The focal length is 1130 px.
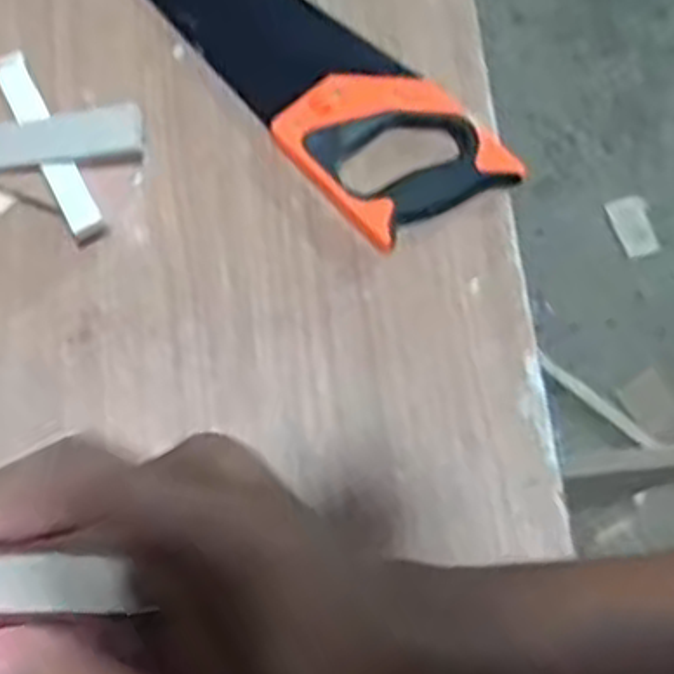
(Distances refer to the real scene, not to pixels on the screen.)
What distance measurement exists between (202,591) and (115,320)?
1.699 feet

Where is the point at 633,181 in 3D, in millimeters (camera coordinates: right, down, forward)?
(412, -219, 1628)

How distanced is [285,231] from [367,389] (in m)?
0.124

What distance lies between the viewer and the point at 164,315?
76.4 cm

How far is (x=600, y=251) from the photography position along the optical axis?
1.604 m

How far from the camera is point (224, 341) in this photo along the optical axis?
2.502 ft

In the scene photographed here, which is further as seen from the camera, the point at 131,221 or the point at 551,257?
the point at 551,257

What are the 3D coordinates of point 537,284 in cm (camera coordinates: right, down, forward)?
(26.8, -7.3, 156.1)

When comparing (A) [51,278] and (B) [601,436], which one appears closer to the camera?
(A) [51,278]

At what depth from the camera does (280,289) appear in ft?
2.543

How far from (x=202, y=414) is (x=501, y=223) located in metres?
0.245

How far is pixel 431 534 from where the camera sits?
73.8 centimetres

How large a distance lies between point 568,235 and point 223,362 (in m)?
0.936

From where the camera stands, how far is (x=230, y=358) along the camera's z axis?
0.760 m

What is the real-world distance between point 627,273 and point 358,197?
906 millimetres

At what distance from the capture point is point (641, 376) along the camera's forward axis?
1.560m

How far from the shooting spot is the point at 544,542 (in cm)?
74.2

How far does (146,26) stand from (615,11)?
1067mm

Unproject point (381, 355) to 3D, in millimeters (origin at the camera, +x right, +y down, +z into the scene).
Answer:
(29, 12, 770)

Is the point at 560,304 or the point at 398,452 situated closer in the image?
the point at 398,452

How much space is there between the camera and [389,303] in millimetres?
780
